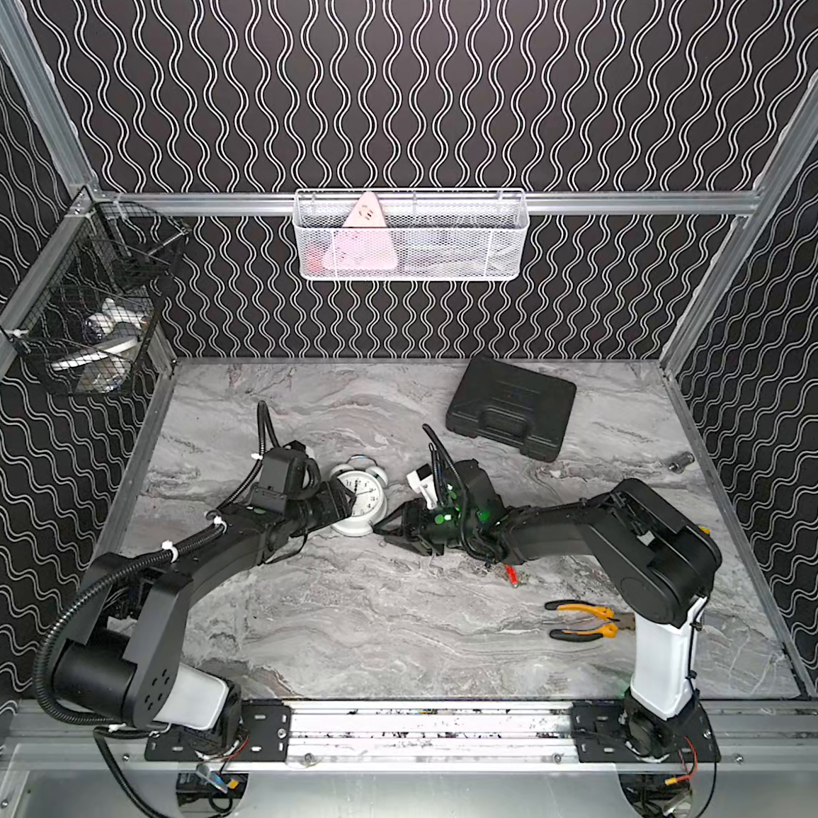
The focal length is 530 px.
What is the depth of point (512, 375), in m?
1.148
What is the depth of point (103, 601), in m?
0.459
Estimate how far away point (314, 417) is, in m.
1.128
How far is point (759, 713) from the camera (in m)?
0.789
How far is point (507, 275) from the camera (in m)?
0.932
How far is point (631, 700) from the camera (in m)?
0.673
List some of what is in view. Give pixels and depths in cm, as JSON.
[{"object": "white items in black basket", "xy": [113, 331], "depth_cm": 88.0}, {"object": "black plastic tool case", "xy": [495, 401], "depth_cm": 108.4}, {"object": "white wire mesh basket", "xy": [340, 234], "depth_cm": 91.5}, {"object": "small metal socket", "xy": [688, 457], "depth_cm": 103.2}, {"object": "pink triangle card", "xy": [363, 242], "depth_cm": 91.5}, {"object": "black wire mesh basket", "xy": [83, 323], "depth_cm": 85.7}]
